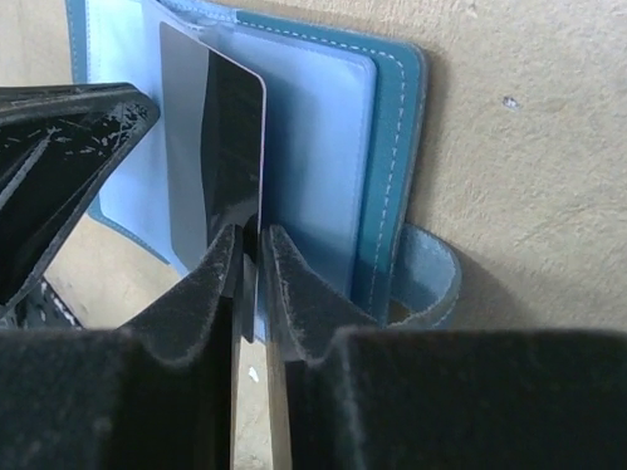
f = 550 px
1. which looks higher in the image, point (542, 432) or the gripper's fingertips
The gripper's fingertips
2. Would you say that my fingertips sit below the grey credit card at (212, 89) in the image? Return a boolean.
True
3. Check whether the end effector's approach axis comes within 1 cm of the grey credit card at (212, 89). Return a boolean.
False
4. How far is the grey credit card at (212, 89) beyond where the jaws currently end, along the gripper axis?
0.031 m
